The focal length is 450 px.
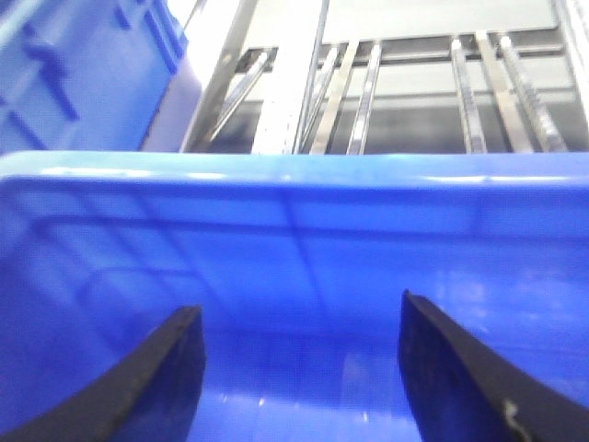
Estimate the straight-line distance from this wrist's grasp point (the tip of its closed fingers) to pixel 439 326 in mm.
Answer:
36

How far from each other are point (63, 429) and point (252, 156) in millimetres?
123

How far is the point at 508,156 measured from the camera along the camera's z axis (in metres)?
0.155

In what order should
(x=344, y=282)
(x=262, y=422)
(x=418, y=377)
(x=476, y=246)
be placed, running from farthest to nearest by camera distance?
(x=262, y=422) → (x=344, y=282) → (x=476, y=246) → (x=418, y=377)

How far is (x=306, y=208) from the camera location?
178 mm

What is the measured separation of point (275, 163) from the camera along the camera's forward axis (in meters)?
0.171

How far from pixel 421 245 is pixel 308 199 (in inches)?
2.06

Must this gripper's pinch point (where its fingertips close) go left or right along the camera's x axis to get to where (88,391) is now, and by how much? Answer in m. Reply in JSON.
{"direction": "left", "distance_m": 0.037}

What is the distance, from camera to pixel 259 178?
17.0 centimetres

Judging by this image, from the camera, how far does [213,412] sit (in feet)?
0.916

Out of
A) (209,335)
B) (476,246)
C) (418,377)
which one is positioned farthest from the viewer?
(209,335)

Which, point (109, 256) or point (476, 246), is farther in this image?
point (109, 256)

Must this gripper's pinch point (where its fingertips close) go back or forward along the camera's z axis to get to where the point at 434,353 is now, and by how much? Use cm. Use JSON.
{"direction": "back", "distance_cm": 2.6}

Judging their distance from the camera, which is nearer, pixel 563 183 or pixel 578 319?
pixel 563 183

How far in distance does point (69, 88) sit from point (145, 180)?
18.8 centimetres

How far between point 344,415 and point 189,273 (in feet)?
0.402

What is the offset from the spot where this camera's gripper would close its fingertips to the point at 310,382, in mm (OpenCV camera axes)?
(9, 73, 163)

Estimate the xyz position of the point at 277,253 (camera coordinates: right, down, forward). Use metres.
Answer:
(-0.007, 0.020, 0.212)

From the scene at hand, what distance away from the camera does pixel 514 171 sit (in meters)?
0.150

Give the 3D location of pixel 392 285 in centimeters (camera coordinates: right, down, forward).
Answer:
(4.9, 3.7, 22.0)

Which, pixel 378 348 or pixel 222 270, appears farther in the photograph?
pixel 378 348

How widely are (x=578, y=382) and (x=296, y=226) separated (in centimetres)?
19.1

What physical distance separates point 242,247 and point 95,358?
0.131 metres

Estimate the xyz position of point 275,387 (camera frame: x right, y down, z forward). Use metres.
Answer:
(-0.010, 0.109, 0.281)

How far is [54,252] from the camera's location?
0.231 m

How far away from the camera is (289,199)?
175mm

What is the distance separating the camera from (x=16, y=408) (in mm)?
215
